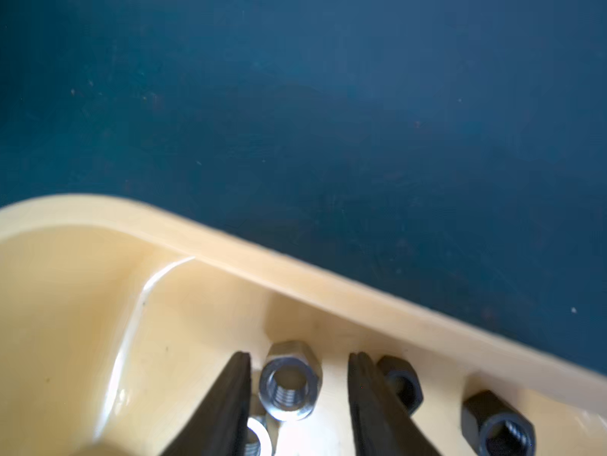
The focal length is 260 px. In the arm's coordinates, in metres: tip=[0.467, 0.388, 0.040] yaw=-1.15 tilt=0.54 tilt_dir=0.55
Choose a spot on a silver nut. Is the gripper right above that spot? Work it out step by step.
Silver nut: at (290, 380)
Going straight down, the gripper lands at: (292, 365)
Offset right in the picture ≈ -0.001 m
Offset up in the picture ≈ -0.009 m
Picture right, in the arm's axes = (cos(yaw), sin(yaw)) = (cos(-1.15), sin(-1.15)) = (0.408, -0.913)
Picture up, in the arm's axes = (-sin(yaw), cos(yaw)) = (0.913, 0.408)
Move = offset right × picture right + offset up × picture up = -0.001 × (0.408, -0.913) + (-0.009) × (0.913, 0.408) = (-0.009, -0.003) m
New position = tip + move = (0.467, 0.388) + (-0.009, -0.003) = (0.458, 0.385) m
Distance to move = √((-0.009)² + (-0.003)²) = 0.009 m
Lined up (within 0.02 m)? 0.009 < 0.02, so yes
